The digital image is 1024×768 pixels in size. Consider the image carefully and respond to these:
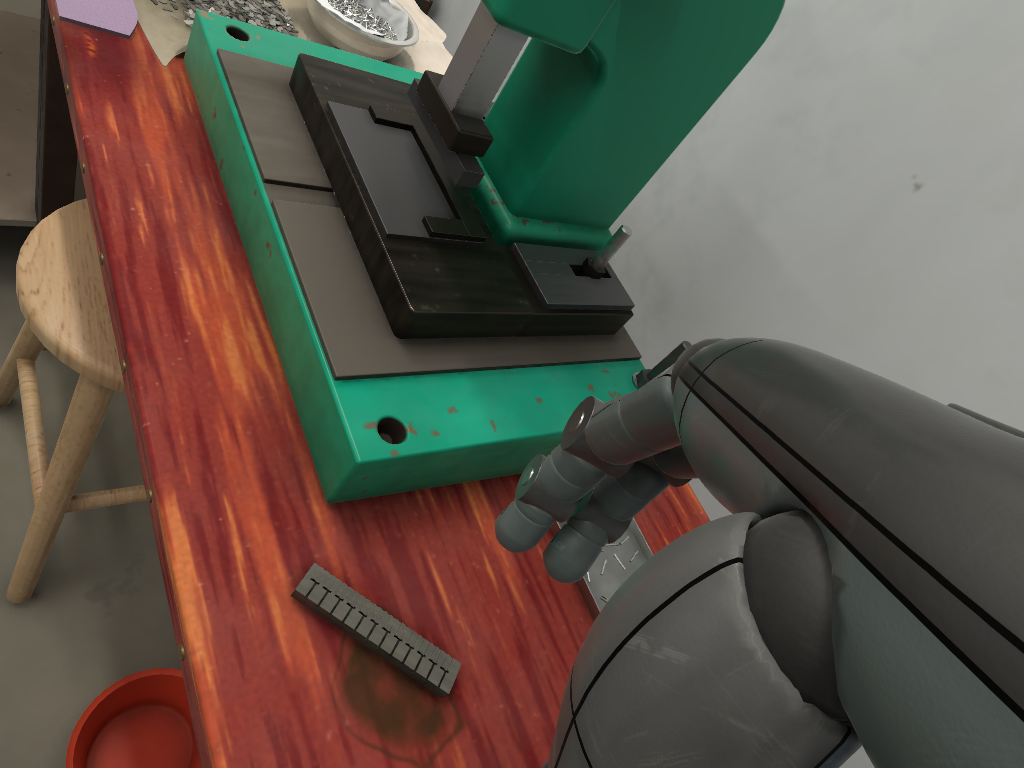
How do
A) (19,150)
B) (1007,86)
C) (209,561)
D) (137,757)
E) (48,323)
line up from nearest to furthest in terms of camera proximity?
1. (209,561)
2. (1007,86)
3. (48,323)
4. (137,757)
5. (19,150)

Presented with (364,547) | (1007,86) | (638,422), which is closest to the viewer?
(638,422)

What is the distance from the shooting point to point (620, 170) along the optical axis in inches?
18.41

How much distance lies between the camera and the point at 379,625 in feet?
1.053

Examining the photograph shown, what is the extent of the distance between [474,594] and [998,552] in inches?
13.09

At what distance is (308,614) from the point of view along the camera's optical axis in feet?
1.034

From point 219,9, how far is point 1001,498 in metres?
0.671

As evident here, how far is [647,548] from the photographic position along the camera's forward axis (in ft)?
1.487

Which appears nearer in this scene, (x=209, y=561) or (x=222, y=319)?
(x=209, y=561)

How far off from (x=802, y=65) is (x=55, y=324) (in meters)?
0.744

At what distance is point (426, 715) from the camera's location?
0.316 meters

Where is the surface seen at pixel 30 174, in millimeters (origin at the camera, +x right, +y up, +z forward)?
(-782, 340, 1044)

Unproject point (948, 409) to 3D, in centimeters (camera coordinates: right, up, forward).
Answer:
(6.0, -0.4, 8.9)

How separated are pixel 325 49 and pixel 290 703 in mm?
499

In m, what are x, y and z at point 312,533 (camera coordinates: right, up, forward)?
(-0.106, -0.079, 0.340)

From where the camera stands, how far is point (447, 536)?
38.2 centimetres

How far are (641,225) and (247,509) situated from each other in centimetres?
55.9

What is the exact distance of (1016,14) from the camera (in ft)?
1.549

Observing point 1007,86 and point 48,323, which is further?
point 48,323

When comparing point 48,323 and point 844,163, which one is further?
point 48,323

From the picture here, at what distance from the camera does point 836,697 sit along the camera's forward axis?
0.250ft

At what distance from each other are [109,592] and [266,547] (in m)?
0.758

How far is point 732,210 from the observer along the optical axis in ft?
2.145
